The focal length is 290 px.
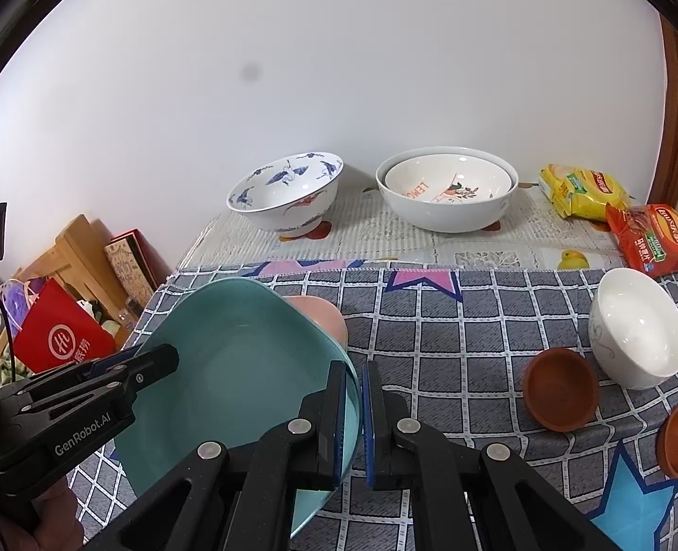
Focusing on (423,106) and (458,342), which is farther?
(423,106)

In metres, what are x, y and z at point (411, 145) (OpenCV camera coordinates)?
(0.118, -0.218, 0.438)

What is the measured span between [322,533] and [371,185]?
0.496m

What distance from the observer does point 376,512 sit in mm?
154

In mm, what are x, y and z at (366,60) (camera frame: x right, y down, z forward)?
(36, -331, 353)

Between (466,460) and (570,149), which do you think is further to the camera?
(570,149)

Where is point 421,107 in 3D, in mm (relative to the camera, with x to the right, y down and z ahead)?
(126, -268, 392)

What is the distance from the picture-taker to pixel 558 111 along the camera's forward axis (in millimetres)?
325

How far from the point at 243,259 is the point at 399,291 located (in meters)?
0.246

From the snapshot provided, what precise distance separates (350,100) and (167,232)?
1.745 ft

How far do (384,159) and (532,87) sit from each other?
294 mm

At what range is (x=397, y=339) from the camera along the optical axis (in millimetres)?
263

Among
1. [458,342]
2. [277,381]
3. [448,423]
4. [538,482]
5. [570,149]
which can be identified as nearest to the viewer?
[538,482]

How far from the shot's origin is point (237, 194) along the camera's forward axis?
0.429 meters

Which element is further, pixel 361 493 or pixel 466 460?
pixel 361 493

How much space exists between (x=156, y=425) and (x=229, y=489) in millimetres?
125

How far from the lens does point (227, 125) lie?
45.2cm

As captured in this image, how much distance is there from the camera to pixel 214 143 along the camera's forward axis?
0.479m

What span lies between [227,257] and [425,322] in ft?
1.048

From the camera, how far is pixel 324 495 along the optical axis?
0.097m

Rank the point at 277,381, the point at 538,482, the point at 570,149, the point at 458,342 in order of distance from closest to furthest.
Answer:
the point at 538,482, the point at 277,381, the point at 458,342, the point at 570,149

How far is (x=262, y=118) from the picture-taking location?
0.440 meters

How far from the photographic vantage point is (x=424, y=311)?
27.9cm
